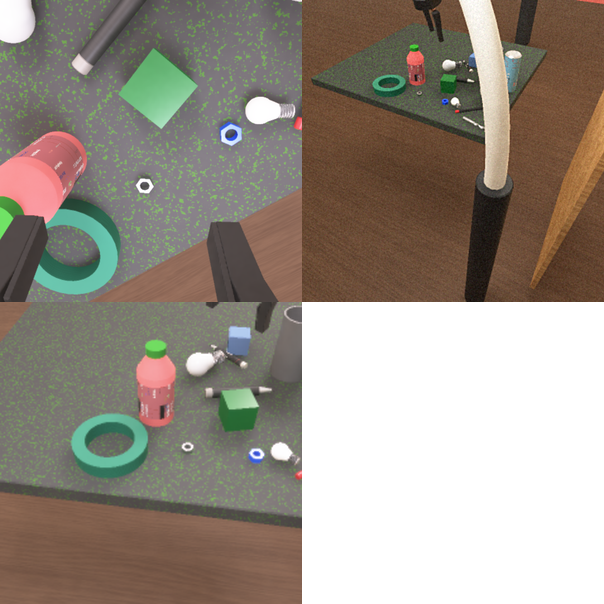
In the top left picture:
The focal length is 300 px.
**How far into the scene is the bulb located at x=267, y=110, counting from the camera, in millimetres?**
272 millimetres

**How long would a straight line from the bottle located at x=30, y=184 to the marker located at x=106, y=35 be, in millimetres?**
144 millimetres

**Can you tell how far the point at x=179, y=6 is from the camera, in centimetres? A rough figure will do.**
27 centimetres

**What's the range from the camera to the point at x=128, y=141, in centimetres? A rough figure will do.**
31 centimetres

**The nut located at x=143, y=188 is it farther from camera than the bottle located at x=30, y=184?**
yes

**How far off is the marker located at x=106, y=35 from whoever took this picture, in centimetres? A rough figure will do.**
26 centimetres

